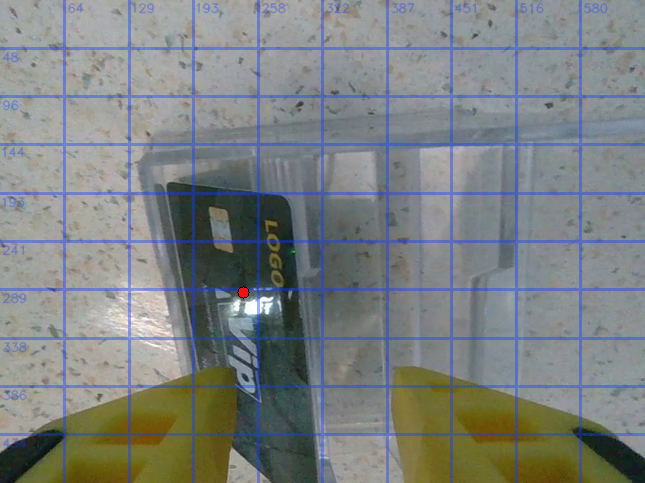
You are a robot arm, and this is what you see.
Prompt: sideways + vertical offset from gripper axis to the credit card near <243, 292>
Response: The move is 1.7 centimetres left and 1.4 centimetres up.

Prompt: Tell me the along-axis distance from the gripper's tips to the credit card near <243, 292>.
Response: Roughly 1.6 centimetres.

